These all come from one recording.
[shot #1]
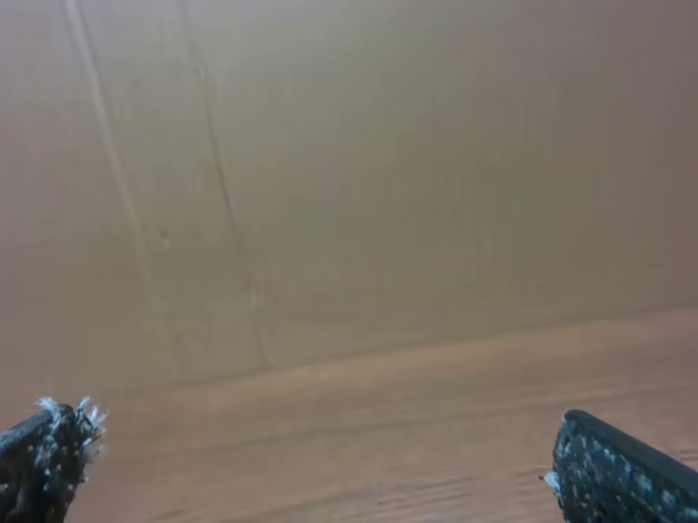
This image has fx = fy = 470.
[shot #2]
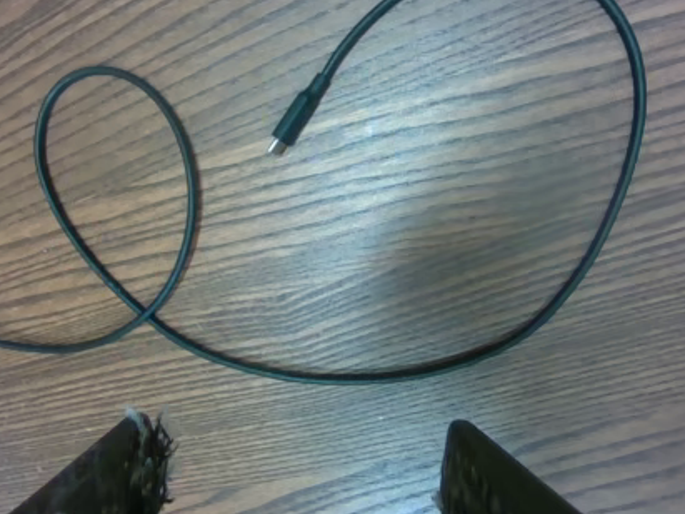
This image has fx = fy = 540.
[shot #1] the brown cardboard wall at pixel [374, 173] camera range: 60 centimetres
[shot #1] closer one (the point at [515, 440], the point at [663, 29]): The point at [515, 440]
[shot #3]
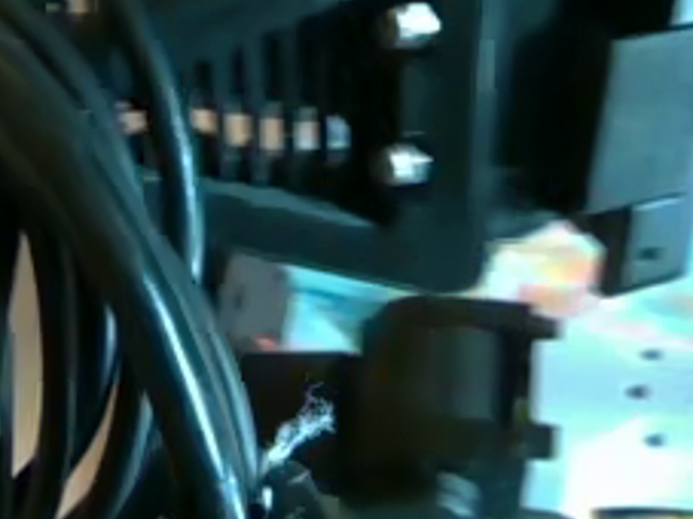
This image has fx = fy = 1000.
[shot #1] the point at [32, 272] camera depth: 65 centimetres
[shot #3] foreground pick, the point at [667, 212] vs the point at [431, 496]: The point at [667, 212]
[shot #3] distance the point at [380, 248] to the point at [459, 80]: 3 centimetres
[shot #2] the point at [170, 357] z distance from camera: 27 centimetres
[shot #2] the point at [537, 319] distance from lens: 24 centimetres
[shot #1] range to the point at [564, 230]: 62 centimetres
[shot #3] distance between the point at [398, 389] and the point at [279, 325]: 14 centimetres
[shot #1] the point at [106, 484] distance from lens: 47 centimetres
